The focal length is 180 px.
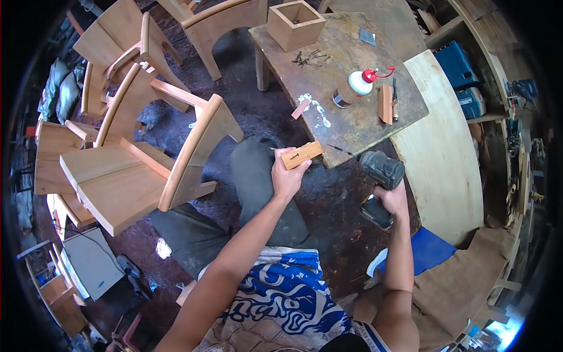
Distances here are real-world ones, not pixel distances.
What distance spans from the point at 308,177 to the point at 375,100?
1.928 feet

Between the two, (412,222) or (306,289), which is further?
(412,222)

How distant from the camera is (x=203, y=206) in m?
1.033

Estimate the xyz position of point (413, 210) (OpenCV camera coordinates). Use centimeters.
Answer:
(108.5, 21.7, 121.0)

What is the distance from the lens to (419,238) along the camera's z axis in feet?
3.721

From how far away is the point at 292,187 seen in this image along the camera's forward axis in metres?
0.451

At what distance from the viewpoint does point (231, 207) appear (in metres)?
1.076

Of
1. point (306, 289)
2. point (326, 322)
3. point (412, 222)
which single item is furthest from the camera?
point (412, 222)

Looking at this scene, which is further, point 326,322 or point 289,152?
point 289,152

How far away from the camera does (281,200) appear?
1.455 feet

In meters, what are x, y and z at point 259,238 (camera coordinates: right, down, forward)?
(-0.053, 0.119, 0.382)

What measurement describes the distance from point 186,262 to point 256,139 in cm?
77.0

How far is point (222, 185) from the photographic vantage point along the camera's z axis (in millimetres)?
1049

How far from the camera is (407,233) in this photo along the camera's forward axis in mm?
336

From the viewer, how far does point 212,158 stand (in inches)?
39.80

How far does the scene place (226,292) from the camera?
0.276 metres

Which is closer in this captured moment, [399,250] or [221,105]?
[399,250]

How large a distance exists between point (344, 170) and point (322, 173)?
15.3 cm

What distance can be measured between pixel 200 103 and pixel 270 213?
48.3 centimetres

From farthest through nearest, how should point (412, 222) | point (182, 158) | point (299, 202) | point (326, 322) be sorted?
point (412, 222) → point (299, 202) → point (182, 158) → point (326, 322)

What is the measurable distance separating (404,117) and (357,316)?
54.05 inches

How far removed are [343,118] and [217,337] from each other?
2.098 feet

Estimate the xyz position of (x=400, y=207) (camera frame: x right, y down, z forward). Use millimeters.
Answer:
(260, 50, 337)
